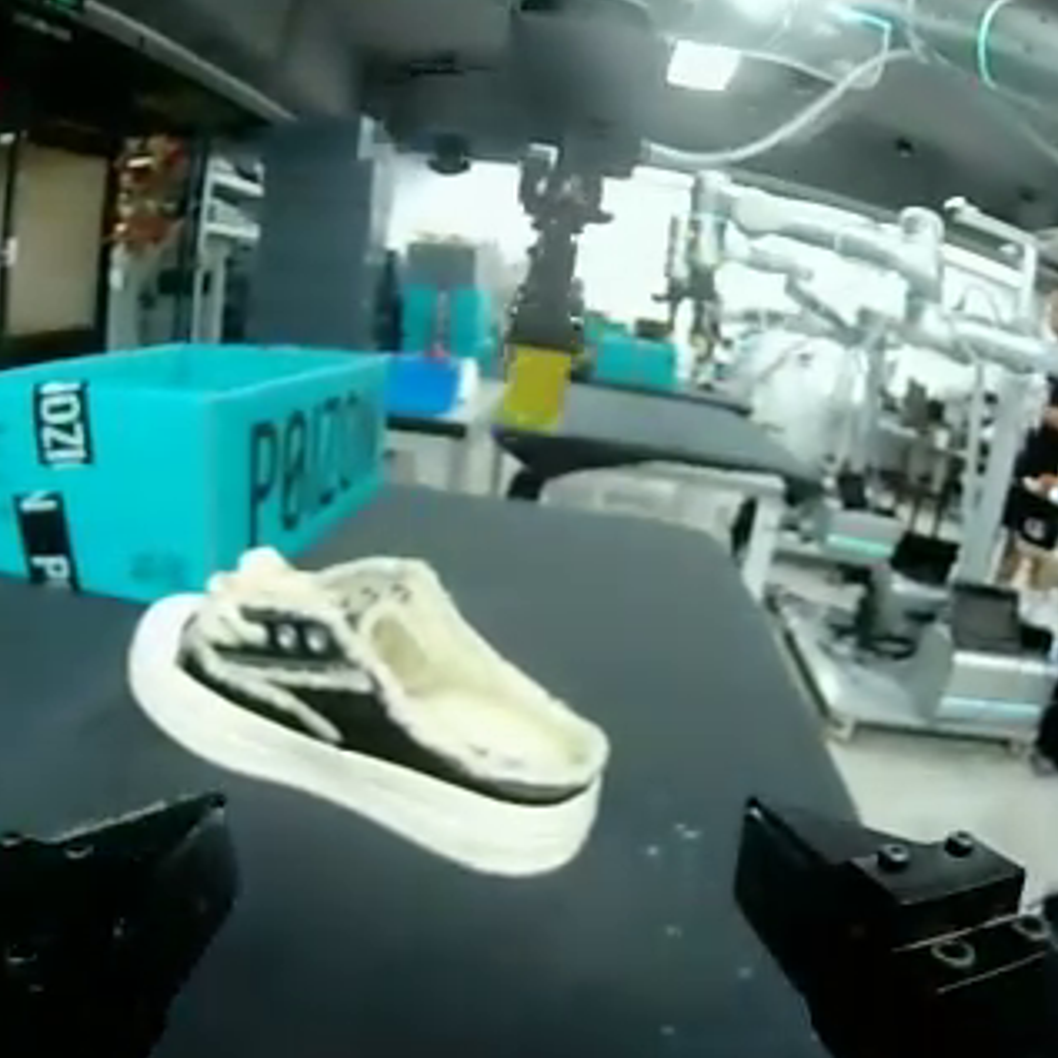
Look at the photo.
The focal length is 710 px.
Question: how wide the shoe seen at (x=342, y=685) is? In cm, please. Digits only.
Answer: 11.6

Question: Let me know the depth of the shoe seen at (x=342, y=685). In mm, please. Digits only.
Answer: 281

